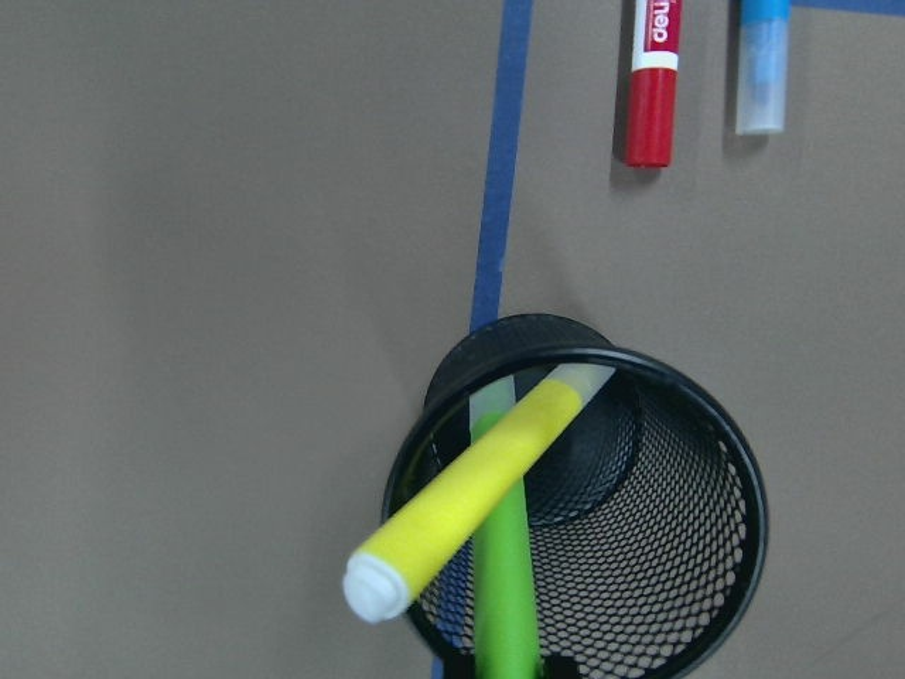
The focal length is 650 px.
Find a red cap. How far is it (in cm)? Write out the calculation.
Location: (652, 91)
Opposite edges: (647, 165), (654, 68)
Apparent size = sqrt((654 - 647)^2 + (165 - 68)^2) = 97 px
True size ≈ 3.1 cm
Distance = focal length * true size / apparent size = 650 * 3.1 / 97 = 20.8 cm
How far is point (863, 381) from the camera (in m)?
0.24
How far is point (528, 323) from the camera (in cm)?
22.6
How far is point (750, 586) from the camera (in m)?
0.15
